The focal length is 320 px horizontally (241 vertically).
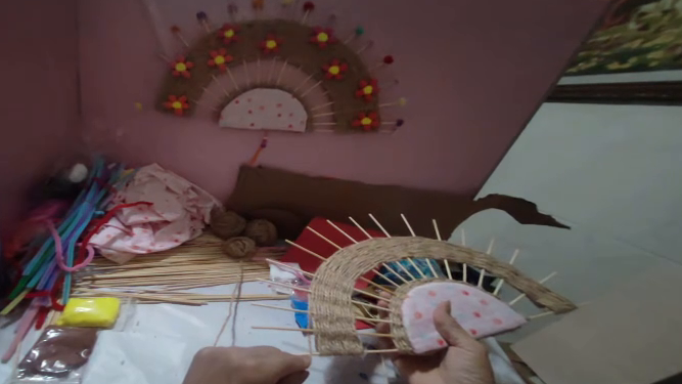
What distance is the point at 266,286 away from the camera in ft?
1.550

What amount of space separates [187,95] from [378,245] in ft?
1.406

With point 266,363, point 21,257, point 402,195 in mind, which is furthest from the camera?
point 402,195

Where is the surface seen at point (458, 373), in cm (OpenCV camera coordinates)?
(9.8, 21.2, 30.8)

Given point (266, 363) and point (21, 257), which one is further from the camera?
point (21, 257)

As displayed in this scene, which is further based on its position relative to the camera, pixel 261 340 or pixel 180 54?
pixel 180 54

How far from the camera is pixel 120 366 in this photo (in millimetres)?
254

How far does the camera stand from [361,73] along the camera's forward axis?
561 millimetres

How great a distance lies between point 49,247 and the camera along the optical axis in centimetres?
31.3

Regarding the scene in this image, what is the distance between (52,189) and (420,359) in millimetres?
580

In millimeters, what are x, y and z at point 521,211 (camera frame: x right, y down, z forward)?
(329, 55, 751)

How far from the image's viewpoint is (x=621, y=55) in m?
1.597

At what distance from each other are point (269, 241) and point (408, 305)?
29.5cm

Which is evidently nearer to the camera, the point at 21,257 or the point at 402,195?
the point at 21,257

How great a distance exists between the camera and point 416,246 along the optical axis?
0.469 m

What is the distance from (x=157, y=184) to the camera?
515mm

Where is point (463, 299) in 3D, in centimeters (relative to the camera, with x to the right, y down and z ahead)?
(12.8, 16.1, 40.2)

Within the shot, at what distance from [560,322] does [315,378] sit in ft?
4.715

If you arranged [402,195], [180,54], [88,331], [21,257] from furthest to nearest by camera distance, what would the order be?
[402,195] → [180,54] → [21,257] → [88,331]

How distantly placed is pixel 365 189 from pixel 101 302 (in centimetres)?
51.9

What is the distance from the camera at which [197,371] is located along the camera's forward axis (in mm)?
207

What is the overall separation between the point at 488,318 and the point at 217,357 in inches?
11.64

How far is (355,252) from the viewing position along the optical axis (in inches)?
16.55
